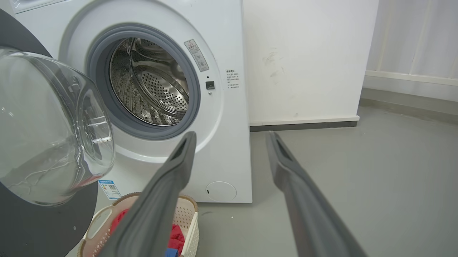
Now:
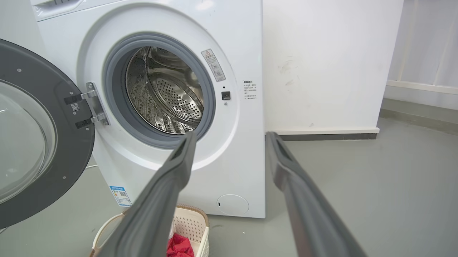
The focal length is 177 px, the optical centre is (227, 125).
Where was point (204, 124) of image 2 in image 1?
[190, 114]
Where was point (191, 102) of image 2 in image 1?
[178, 95]
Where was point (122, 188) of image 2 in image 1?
[111, 181]
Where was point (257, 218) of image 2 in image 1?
[244, 203]
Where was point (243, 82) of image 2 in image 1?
[226, 72]
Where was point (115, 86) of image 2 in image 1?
[99, 78]
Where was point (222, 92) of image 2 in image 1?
[206, 82]
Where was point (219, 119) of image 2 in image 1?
[204, 109]
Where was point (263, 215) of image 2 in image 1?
[250, 200]
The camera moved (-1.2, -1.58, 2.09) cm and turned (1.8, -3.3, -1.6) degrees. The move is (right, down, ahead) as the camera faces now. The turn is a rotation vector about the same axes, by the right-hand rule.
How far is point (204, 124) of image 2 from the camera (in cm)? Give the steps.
In image 1: (190, 114)
Lens distortion: small
With the camera's turn undone = (190, 114) rotated by (-1.8, 3.3, 1.6) degrees = (201, 119)
Disparity in y = 119 - 124 = -5 px, too small to triangulate
Depth ~ 51.0 cm
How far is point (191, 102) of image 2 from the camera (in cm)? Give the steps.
In image 1: (178, 95)
Lens distortion: small
With the camera's turn undone = (178, 95) rotated by (-1.8, 3.3, 1.6) degrees = (190, 100)
Disparity in y = 100 - 102 = -2 px, too small to triangulate
Depth ~ 89.3 cm
